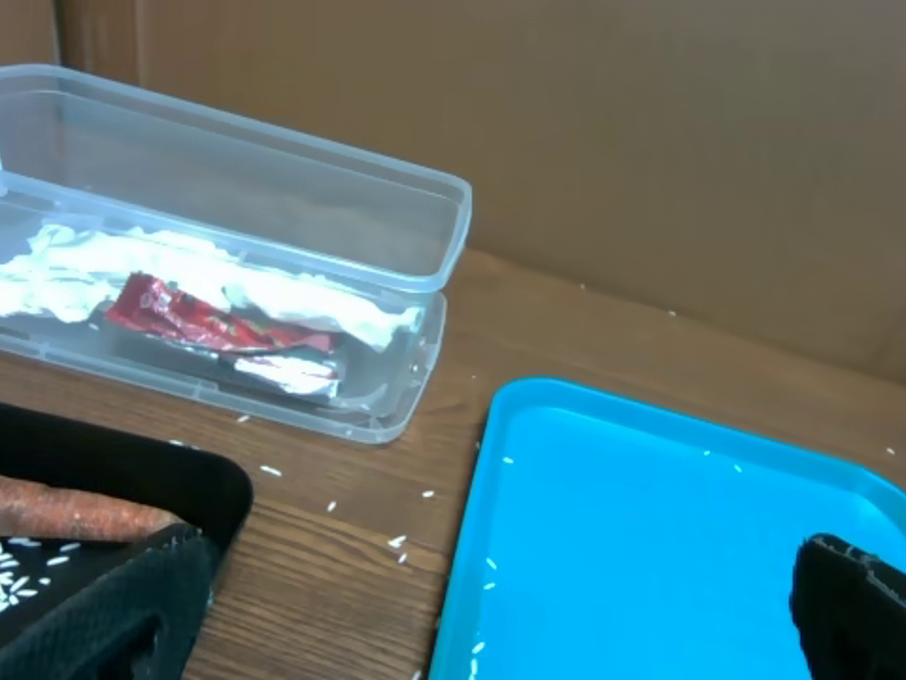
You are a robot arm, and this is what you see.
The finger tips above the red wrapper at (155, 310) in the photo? no
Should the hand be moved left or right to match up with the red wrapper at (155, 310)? left
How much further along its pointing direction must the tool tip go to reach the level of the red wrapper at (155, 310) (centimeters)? ~23.3 cm
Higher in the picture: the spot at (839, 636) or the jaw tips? the jaw tips
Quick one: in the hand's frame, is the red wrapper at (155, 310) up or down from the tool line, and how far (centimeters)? down: 5.8 cm
